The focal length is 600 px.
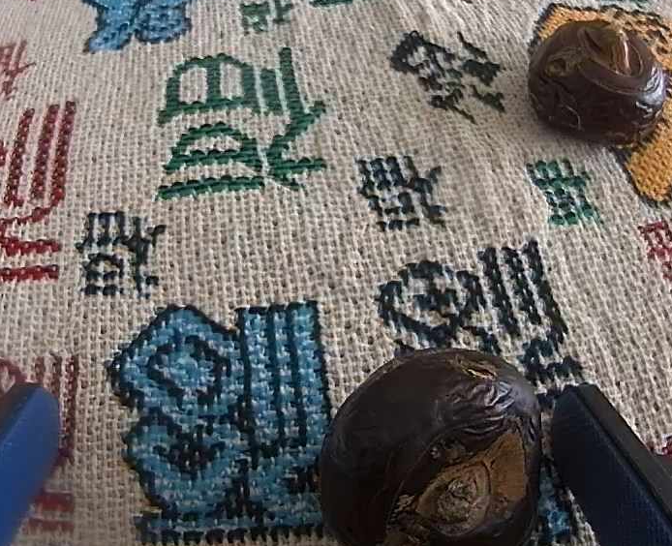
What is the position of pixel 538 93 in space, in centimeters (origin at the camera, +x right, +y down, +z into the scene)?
(5.6, -4.8, 15.1)

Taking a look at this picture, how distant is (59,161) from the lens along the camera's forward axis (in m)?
0.145

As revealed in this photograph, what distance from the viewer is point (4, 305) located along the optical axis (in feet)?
0.401

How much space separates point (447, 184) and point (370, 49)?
55 mm

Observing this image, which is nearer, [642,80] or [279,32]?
[642,80]

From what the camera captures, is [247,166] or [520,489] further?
[247,166]

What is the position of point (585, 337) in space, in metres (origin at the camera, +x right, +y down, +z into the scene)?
(0.055, 0.015, 0.124)

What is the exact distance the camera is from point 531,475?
3.57 inches

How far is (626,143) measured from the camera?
15.1 cm

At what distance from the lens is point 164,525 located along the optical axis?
0.101 meters

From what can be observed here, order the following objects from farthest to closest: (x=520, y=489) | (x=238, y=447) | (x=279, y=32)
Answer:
(x=279, y=32) → (x=238, y=447) → (x=520, y=489)

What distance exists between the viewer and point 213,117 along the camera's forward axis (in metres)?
0.155

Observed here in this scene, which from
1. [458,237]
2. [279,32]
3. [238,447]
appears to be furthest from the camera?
[279,32]

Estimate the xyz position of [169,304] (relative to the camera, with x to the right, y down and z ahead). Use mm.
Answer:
(-36, 7, 125)

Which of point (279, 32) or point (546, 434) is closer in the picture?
point (546, 434)

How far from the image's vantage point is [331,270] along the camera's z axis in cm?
13.1

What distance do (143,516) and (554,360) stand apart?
88mm

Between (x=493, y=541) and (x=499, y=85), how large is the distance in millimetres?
129

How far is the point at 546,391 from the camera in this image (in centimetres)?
11.7

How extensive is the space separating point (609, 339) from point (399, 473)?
0.220ft

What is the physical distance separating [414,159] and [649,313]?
7.0 centimetres

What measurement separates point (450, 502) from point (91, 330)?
0.081m

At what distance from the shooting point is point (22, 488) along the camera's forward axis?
0.090m
